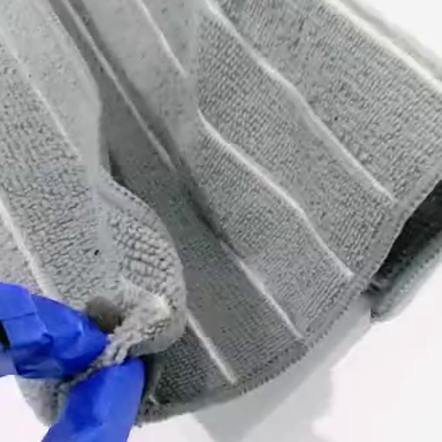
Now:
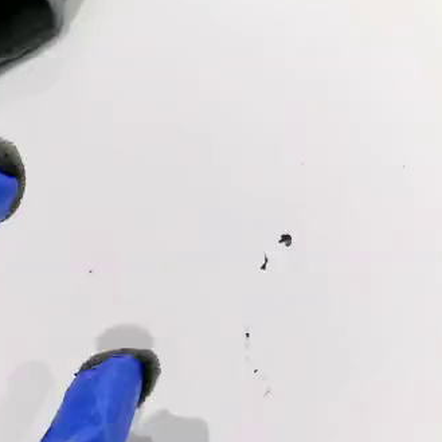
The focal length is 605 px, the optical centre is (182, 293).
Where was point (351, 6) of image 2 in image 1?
out of view
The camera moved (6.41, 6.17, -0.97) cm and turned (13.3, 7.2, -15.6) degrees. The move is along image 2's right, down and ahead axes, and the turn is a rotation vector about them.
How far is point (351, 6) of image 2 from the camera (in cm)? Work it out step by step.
In image 1: out of view, so can't triangulate
Depth by eye ≈ 17.1 cm
